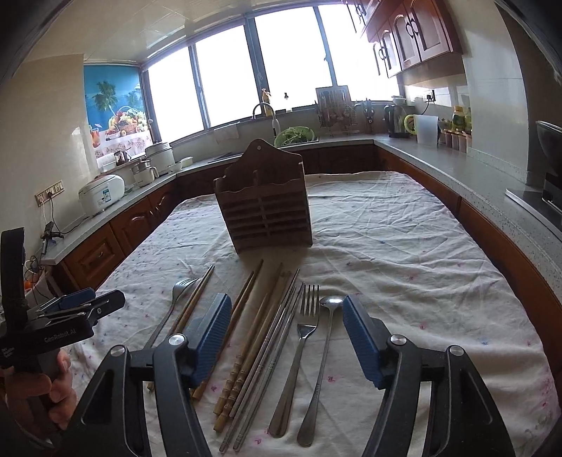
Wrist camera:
Tell me how wide the wooden holder is.
a) 12.4 in
b) 5.7 in

b)

Between the wooden holder and the spoon, which is further from where the shot was taken?
a) the spoon
b) the wooden holder

b)

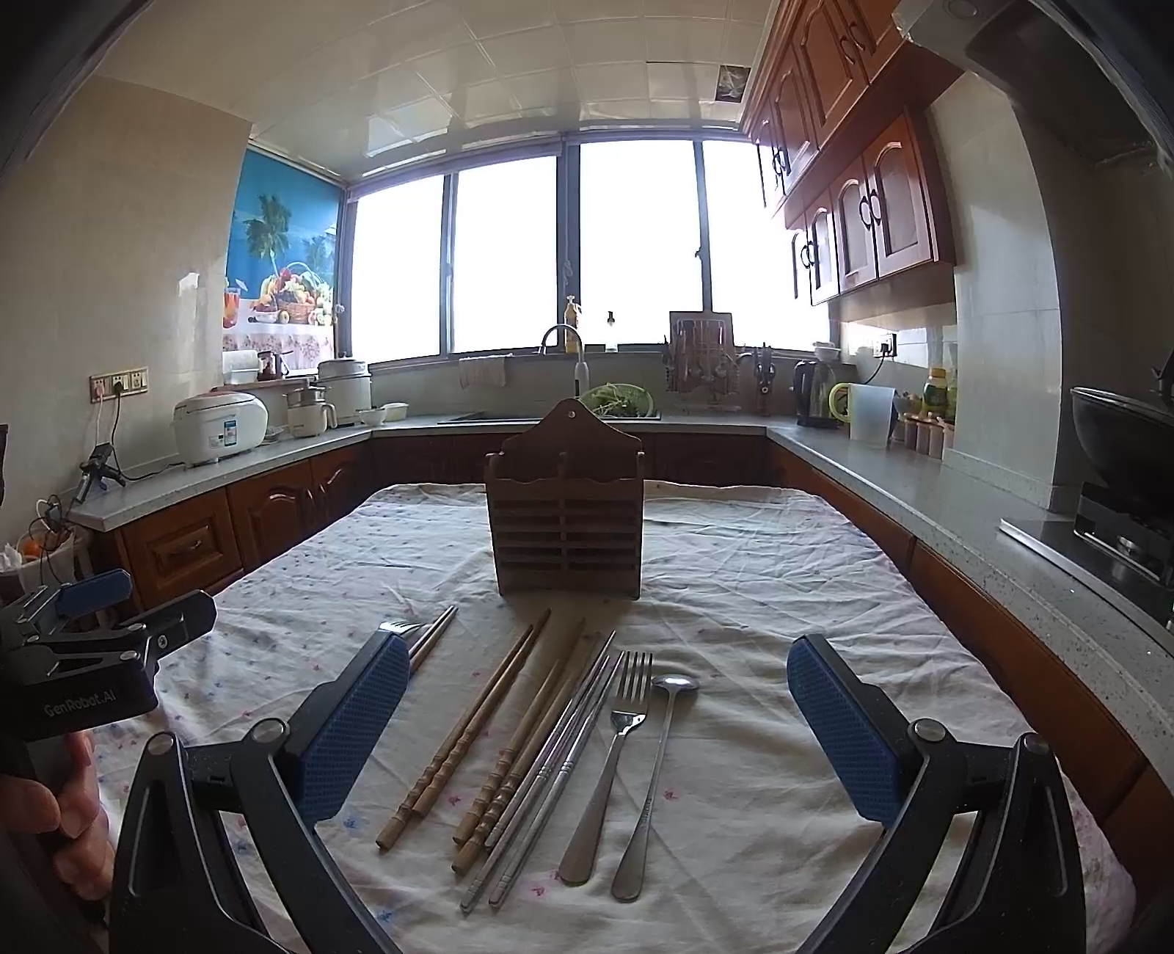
Tell me how wide the slatted brown wooden holder is.
a) 3.5 in
b) 5.7 in

b)

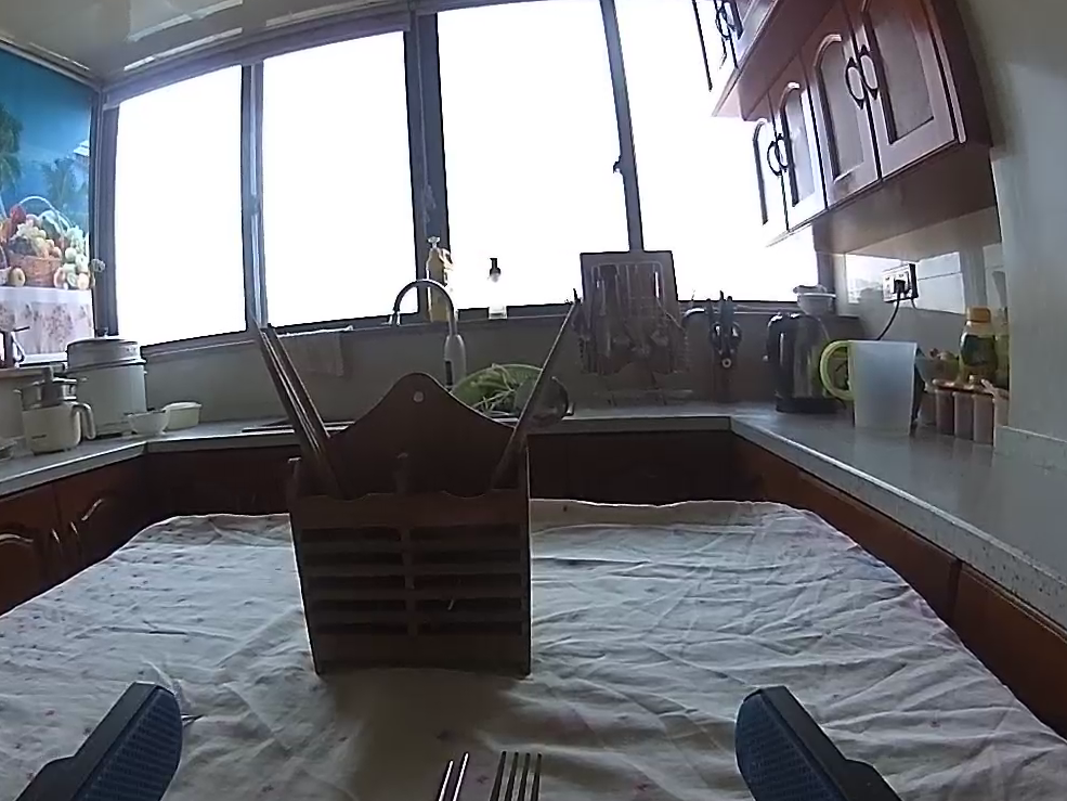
Tell me how wide the wooden caddy is.
a) 9.6 in
b) 5.7 in

b)

